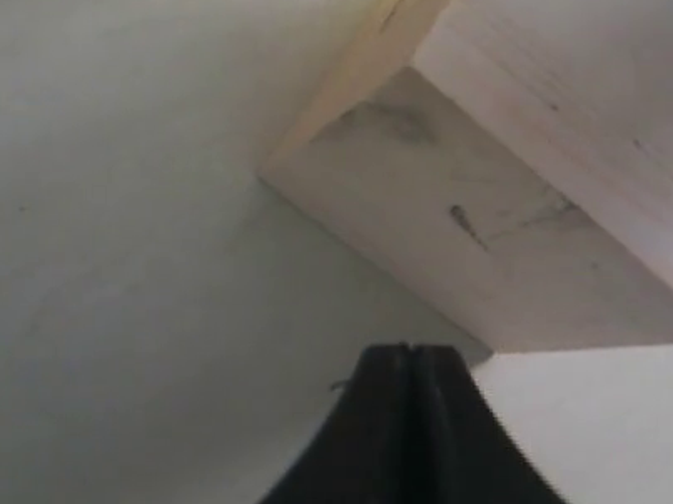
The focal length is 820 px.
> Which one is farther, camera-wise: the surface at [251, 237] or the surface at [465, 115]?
the surface at [251, 237]
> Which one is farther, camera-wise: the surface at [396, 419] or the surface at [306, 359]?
the surface at [306, 359]
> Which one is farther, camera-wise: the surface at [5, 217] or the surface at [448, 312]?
the surface at [448, 312]
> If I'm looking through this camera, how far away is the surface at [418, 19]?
14.3 cm
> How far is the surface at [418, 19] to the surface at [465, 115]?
2.7 cm
